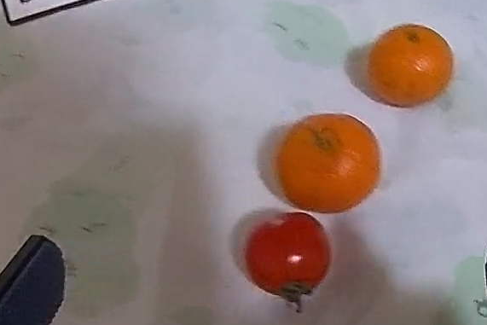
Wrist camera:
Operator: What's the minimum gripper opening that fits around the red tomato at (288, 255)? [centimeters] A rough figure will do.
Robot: 3
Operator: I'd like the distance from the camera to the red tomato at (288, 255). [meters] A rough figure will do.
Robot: 0.16
